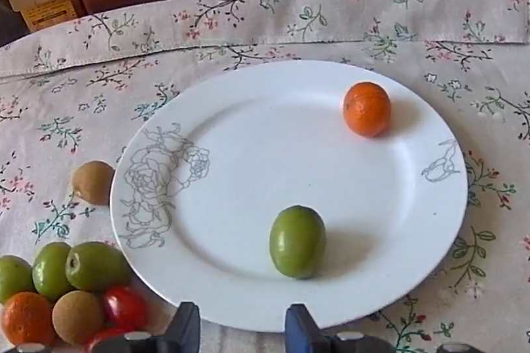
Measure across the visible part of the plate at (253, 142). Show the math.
Real span: about 20.1 cm
Edge pixels: (111, 212), (466, 178)
Apparent span = sqrt((466 - 111)^2 + (212 - 178)^2) = 357 px
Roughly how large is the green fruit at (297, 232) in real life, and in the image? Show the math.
Real span: about 3.5 cm
Edge pixels: (297, 205), (297, 278)
Apparent span = 278 - 205 = 73 px
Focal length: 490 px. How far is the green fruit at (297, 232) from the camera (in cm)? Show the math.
Depth = focal length * real span / apparent span = 490 * 3.5 / 73 = 23.5 cm
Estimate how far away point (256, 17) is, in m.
0.384
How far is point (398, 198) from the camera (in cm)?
26.2
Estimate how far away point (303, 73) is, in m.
0.334
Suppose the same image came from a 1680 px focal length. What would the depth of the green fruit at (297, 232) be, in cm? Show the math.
Depth = focal length * real span / apparent span = 1680 * 3.5 / 73 = 80.5 cm
